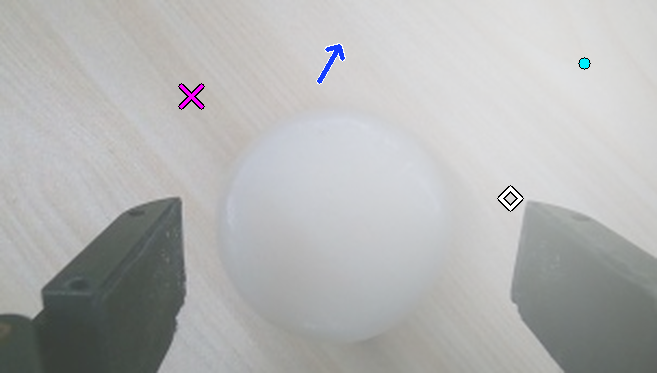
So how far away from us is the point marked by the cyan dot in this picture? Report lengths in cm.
16.6
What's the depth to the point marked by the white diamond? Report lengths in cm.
16.2
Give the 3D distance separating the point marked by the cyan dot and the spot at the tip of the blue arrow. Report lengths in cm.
8.4
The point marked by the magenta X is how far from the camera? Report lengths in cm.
16.1
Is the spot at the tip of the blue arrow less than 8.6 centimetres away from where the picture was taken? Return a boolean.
false
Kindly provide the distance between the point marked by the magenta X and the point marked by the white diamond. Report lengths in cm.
11.4
